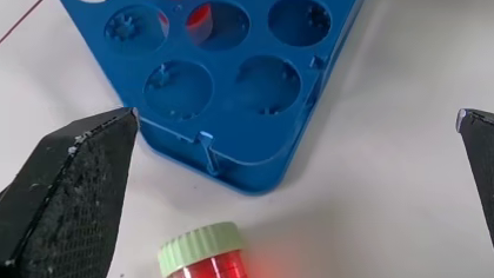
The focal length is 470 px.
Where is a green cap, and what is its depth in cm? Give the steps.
Pixel: (201, 247)
Edge pixels: (159, 261), (237, 231)
Size in the image = sqrt((237 - 159)^2 + (261 - 231)^2) = 84 px
Actual size ≈ 3.1 cm
Distance = focal length * actual size / size in the image = 470 * 3.1 / 84 = 17.3 cm
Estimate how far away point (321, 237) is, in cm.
19.8
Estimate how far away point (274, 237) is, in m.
0.199
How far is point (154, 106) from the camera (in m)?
0.186
